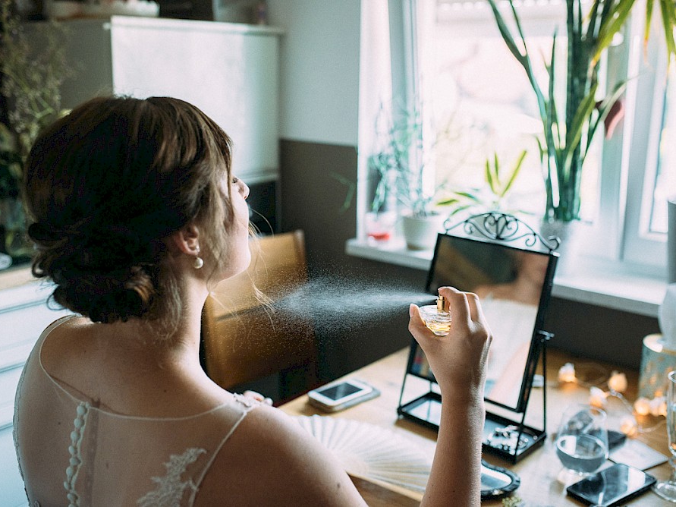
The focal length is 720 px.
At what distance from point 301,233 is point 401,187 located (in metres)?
0.40

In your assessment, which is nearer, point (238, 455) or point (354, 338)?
point (238, 455)

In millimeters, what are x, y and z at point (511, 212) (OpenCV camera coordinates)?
(597, -142, 2484)

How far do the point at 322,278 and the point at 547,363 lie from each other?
1.05 meters

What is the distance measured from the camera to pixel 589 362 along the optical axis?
2.15m

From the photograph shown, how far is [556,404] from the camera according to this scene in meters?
1.84

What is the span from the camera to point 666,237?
7.47 feet

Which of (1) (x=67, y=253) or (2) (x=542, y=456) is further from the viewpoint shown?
(2) (x=542, y=456)

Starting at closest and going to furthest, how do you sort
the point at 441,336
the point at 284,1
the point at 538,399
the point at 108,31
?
the point at 441,336 < the point at 538,399 < the point at 108,31 < the point at 284,1

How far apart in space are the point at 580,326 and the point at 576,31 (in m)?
0.87

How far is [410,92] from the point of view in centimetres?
274

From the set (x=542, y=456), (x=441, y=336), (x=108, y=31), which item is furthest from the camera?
(x=108, y=31)

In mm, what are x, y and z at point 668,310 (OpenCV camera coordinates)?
(832, 144, 1821)

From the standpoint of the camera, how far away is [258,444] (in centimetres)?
99

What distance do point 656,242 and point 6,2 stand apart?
228cm

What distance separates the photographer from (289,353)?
257 centimetres

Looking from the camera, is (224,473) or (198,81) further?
(198,81)

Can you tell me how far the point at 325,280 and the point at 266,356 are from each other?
0.54 meters

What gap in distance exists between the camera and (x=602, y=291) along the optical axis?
2.13 m

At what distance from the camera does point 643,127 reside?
2.26m

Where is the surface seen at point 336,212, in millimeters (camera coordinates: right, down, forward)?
(-6, -161, 2805)

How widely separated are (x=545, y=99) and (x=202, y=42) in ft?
3.90

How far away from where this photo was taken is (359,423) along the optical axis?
1.68m
